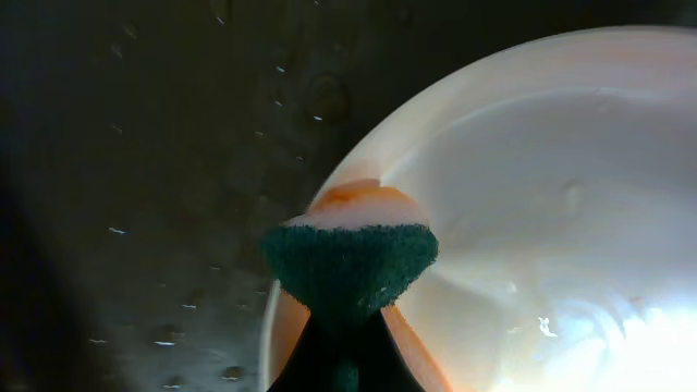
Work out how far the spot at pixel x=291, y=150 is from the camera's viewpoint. 11.8 cm
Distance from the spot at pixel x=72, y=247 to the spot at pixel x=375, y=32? 12.7 cm
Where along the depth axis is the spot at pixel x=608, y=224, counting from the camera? 11.7 cm
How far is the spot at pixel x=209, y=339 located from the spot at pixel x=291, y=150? 7.2 cm
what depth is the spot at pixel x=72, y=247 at 12.2 cm
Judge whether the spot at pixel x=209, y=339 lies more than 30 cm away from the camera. No
